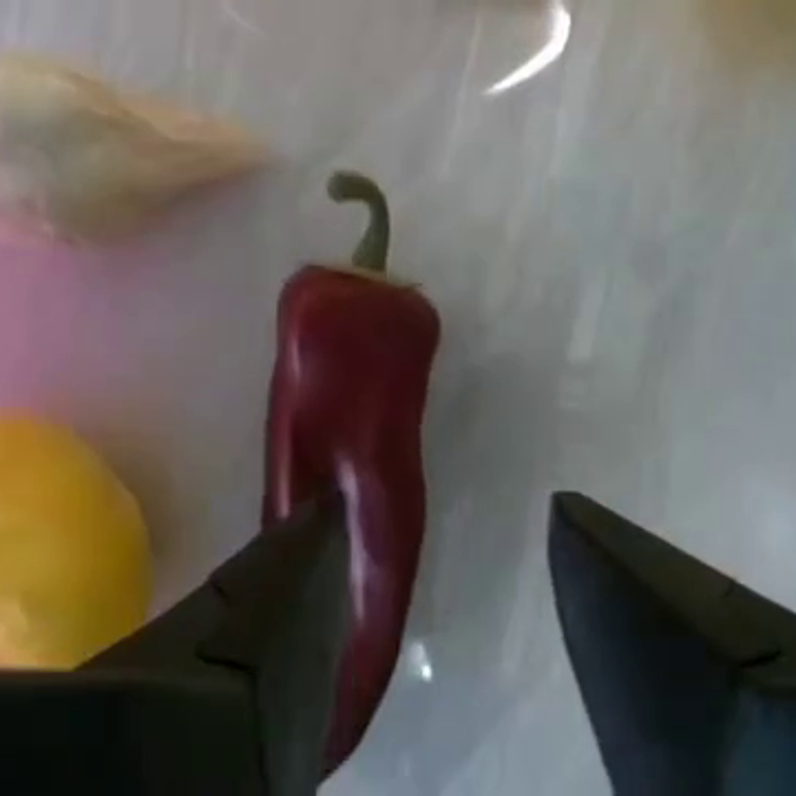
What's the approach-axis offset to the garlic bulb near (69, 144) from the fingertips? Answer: Roughly 4.6 cm ahead of the tips.
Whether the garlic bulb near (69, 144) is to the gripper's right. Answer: No
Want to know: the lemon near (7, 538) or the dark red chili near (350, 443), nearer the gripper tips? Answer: The dark red chili is the nearer one.
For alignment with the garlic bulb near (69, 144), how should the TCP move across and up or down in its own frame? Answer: Move the gripper 7.1 cm to the left and 5.5 cm up.
